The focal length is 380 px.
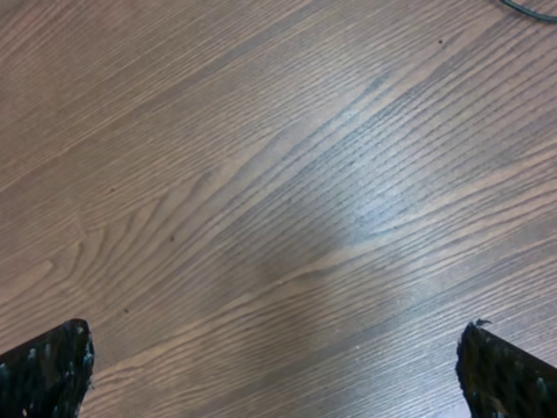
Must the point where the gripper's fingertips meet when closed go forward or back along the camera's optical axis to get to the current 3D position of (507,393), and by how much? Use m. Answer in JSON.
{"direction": "back", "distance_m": 0.018}

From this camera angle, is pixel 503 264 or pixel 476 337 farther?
pixel 503 264

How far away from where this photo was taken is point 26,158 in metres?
0.388

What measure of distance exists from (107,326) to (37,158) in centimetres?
18.6

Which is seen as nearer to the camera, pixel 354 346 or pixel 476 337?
pixel 476 337

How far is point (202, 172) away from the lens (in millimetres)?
359

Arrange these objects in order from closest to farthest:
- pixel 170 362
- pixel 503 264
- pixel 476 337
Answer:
pixel 476 337
pixel 503 264
pixel 170 362

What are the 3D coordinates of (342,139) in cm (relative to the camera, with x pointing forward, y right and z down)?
(34.1, 5.8, -6.2)

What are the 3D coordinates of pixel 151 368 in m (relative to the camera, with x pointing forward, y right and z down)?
(0.359, -0.122, 0.153)

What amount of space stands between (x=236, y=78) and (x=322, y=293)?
0.216 m

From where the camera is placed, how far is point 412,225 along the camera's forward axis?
32.9 centimetres

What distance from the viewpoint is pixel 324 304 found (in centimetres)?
33.8

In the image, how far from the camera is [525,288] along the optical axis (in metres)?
0.314

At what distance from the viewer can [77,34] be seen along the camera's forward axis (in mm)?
385

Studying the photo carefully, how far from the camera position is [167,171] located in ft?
1.196

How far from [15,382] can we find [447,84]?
35.6 cm

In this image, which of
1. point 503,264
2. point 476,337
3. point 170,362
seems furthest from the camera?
point 170,362

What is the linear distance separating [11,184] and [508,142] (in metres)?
0.481

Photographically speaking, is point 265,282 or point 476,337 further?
point 265,282

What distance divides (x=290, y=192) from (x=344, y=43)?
145 millimetres

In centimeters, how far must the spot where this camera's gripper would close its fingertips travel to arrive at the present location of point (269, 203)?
25.6

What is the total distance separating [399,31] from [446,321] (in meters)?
0.259

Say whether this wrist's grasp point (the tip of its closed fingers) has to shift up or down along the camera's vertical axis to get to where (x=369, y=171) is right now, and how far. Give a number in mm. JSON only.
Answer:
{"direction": "up", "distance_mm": 68}

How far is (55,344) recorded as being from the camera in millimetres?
80

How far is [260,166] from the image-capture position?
35.1 cm

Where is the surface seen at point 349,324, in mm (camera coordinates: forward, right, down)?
(334, 63, 103)

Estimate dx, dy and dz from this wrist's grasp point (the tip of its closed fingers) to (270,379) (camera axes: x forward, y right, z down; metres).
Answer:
(0.247, -0.007, 0.121)
